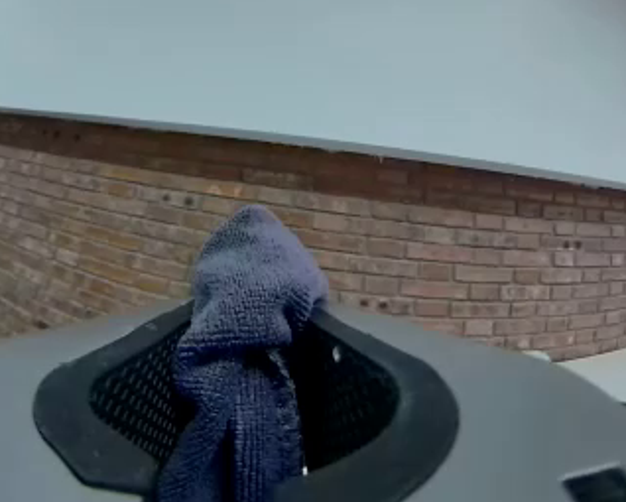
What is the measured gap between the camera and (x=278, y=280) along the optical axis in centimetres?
8.9

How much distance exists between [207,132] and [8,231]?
3.205 feet

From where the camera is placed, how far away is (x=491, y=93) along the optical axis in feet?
2.653

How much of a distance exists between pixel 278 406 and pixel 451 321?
40.19 inches

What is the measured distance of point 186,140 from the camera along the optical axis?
899 millimetres

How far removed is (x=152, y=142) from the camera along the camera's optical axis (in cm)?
89.1

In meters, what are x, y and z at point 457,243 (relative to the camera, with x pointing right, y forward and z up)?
(0.467, 0.978, 0.009)

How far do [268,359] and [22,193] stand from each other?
139.7cm

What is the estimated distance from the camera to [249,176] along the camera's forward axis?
3.025ft

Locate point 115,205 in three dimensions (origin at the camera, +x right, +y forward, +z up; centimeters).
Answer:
(-68.2, 89.3, 12.4)

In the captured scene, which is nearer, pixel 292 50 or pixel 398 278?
pixel 292 50

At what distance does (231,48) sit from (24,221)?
1.070 metres

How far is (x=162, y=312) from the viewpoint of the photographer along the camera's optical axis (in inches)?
3.60

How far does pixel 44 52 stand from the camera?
67.0 cm

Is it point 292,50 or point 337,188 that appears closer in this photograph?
point 292,50

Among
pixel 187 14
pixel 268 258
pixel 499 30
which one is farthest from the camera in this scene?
pixel 499 30

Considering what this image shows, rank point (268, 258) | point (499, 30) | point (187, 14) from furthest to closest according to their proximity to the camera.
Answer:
point (499, 30), point (187, 14), point (268, 258)

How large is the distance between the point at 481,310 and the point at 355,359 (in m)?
1.073

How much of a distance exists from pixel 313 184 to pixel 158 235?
0.539 meters

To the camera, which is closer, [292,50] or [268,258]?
[268,258]

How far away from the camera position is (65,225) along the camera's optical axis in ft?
2.892

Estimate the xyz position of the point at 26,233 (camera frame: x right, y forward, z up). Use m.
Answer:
(-1.106, 0.868, -0.013)

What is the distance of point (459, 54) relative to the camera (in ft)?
2.586
